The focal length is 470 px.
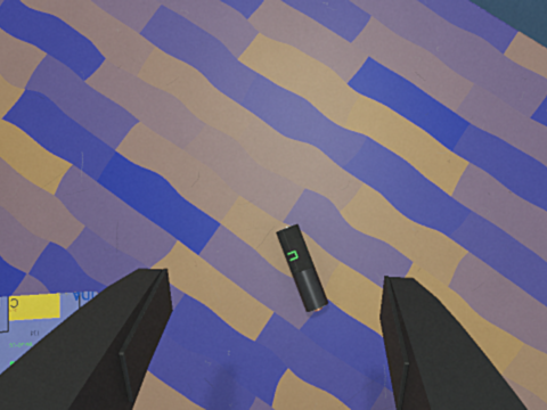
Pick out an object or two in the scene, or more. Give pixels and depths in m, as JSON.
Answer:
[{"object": "card", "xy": [6, 331], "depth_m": 0.294}, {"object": "battery", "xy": [302, 268], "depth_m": 0.266}]

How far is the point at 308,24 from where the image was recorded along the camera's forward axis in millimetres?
295

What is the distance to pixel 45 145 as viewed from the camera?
304 mm

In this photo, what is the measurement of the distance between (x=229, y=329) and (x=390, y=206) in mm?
122

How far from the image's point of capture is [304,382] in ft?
0.898

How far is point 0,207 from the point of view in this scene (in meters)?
0.303

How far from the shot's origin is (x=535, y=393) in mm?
260

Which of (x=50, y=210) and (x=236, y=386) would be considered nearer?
(x=236, y=386)

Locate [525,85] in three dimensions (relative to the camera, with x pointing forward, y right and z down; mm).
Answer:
(278, 156, -74)

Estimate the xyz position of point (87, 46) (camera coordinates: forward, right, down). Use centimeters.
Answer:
(30.8, -11.9, -10.2)

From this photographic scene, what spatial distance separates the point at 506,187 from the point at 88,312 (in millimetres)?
243

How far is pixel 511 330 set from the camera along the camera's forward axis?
264 mm

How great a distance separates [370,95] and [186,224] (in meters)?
0.140

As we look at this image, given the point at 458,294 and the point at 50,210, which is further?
the point at 50,210

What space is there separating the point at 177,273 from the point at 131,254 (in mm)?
31

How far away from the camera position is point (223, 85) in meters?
0.297

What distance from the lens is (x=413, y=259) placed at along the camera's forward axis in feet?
0.900
